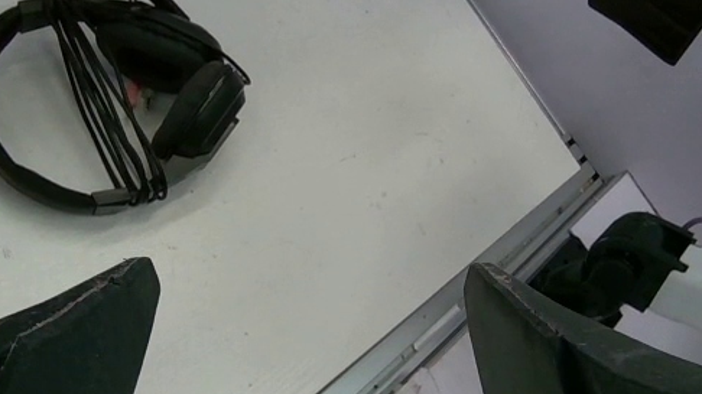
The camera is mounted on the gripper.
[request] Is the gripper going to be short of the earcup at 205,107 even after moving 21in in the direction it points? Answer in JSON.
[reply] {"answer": false}
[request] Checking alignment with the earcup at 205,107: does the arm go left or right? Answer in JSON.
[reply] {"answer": "left"}
